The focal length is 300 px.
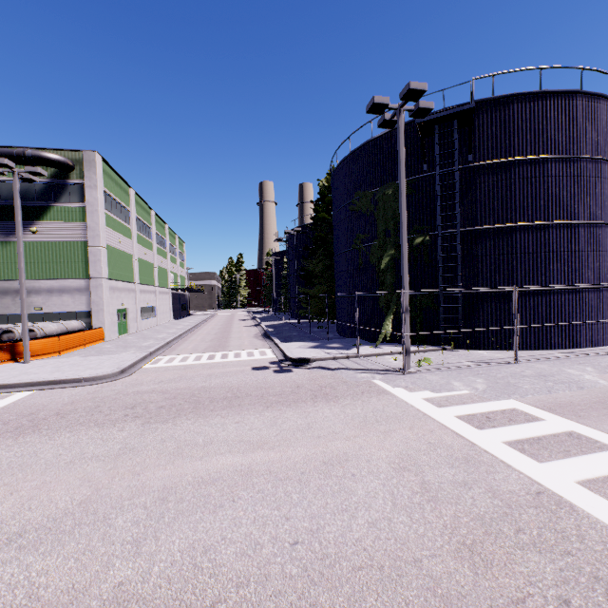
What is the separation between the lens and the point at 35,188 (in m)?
23.4

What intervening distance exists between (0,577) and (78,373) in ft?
35.9

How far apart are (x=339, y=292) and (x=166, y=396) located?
14774 millimetres

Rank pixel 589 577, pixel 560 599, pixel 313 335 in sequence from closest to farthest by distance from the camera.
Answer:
1. pixel 560 599
2. pixel 589 577
3. pixel 313 335

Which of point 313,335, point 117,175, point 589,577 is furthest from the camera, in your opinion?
point 117,175

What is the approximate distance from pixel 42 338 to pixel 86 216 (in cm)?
1133

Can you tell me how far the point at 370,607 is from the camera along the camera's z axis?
10.0 ft

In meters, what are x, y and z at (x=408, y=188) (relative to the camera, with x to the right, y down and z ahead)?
(5.65, -6.26, 16.50)

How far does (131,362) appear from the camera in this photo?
48.1ft

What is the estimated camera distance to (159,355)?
1783 centimetres

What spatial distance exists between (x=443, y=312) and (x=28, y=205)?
3029cm

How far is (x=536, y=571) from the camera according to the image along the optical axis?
133 inches

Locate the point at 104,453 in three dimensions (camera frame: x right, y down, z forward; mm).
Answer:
(-4197, 3155, 6410)

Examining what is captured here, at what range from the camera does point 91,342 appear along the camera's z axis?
22109 mm

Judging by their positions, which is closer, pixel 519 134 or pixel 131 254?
pixel 519 134

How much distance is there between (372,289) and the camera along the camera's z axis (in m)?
18.5

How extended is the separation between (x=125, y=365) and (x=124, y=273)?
18842mm

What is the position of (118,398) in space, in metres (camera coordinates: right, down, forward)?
(-6.17, 3.14, 10.09)

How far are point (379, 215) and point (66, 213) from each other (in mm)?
23862

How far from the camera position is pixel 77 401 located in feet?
32.7

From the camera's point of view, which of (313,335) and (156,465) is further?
(313,335)

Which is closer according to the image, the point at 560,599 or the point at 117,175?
the point at 560,599

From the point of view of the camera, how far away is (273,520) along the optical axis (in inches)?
170
